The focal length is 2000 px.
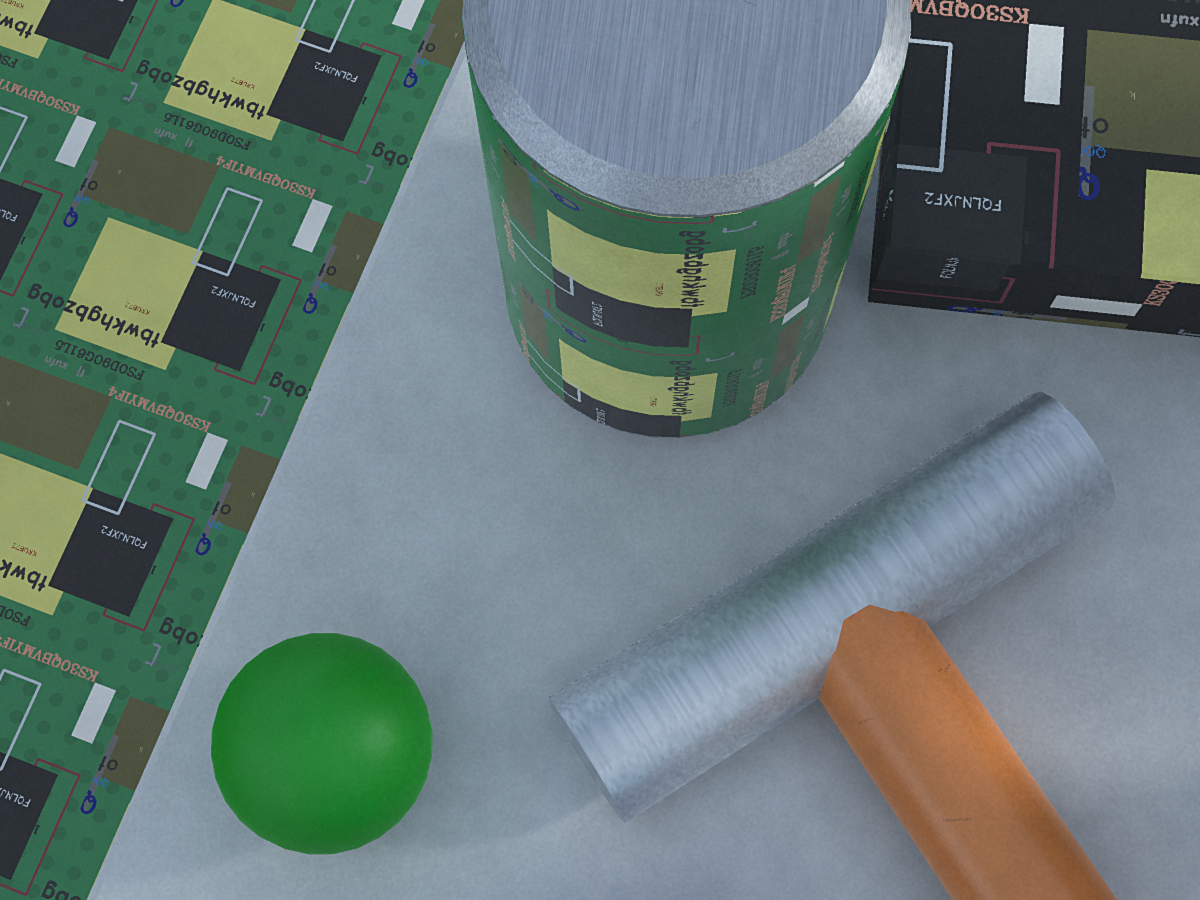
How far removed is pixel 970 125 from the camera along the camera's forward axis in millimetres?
384

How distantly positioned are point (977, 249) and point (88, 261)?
1088 mm

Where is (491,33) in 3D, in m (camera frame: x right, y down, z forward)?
(-0.016, -0.060, 0.288)

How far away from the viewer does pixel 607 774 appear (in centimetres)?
35.5

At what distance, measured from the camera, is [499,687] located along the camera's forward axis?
38.5 centimetres

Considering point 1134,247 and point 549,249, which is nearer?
point 549,249

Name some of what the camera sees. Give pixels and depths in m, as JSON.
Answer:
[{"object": "hammer", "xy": [872, 658], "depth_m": 0.360}]

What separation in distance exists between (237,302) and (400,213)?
97.7cm

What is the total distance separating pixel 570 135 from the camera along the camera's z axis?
0.932 ft

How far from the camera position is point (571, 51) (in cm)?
28.8

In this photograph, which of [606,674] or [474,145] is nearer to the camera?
[606,674]

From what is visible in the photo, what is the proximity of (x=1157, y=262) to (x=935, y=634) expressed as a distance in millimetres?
82

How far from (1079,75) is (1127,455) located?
75mm

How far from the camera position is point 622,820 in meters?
0.368

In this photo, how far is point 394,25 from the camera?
1.422 meters

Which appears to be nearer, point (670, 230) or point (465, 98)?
point (670, 230)

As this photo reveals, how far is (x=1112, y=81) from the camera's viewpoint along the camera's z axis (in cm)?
38.6

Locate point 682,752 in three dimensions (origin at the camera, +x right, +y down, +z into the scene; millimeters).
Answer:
(15, 54, 359)
